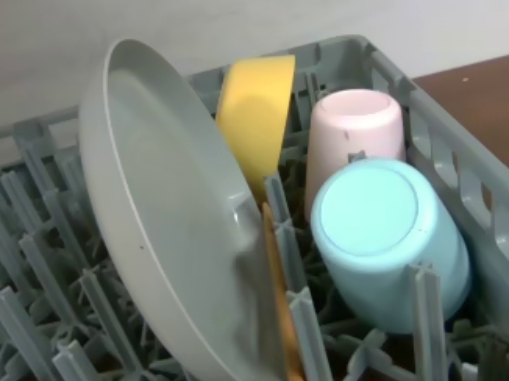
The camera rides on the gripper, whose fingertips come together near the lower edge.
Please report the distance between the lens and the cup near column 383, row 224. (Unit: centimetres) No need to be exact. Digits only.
22
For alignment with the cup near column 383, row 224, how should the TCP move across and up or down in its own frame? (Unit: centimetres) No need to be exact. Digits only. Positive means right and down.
(6, 4)
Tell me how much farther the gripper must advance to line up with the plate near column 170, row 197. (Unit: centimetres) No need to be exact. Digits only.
18
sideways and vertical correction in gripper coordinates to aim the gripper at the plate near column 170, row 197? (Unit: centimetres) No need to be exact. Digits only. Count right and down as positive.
(-4, 6)
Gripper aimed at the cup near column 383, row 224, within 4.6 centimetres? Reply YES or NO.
NO
